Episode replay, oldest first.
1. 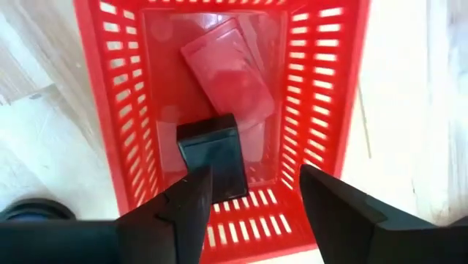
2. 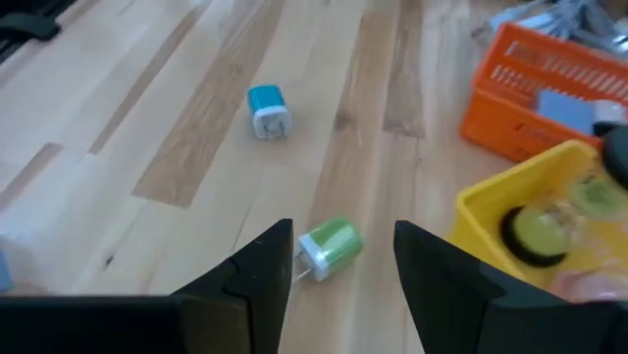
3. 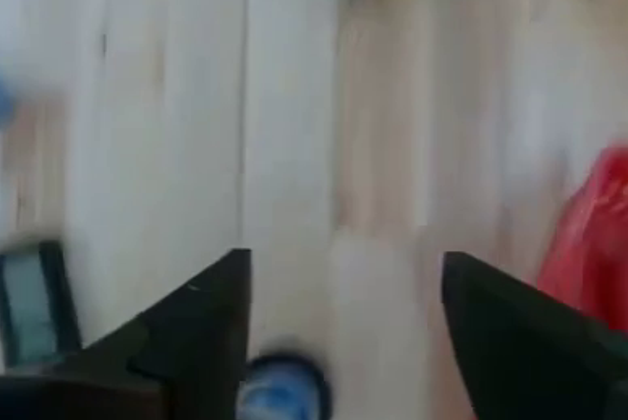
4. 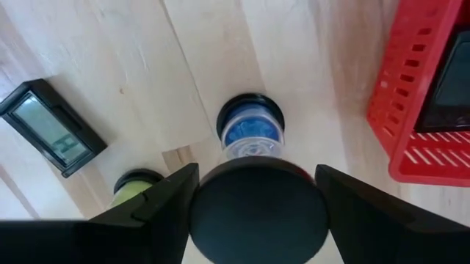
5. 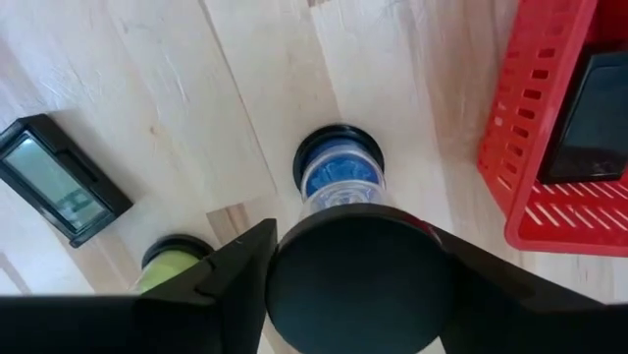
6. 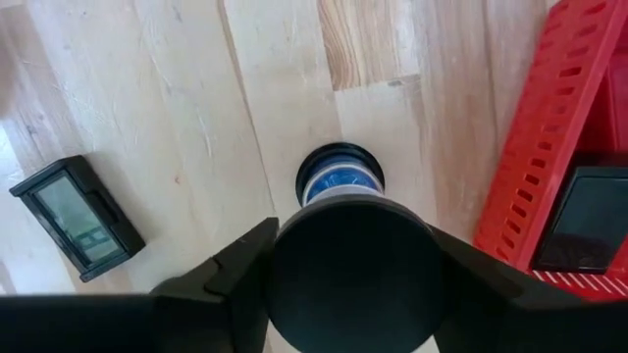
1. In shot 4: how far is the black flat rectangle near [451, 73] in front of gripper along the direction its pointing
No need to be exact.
3 cm
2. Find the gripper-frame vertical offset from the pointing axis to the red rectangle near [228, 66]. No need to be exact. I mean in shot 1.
4 cm up
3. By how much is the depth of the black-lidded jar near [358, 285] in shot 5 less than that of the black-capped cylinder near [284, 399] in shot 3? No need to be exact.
14 cm
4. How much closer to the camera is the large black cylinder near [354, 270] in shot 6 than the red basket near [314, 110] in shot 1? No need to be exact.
6 cm
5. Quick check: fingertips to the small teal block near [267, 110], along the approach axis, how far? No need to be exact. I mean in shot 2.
16 cm
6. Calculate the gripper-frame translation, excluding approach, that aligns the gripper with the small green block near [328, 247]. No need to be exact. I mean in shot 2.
0 cm to the left and 5 cm down
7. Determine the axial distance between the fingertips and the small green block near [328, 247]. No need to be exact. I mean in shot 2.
7 cm
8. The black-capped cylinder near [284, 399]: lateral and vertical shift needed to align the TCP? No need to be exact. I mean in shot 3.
2 cm to the left and 10 cm down
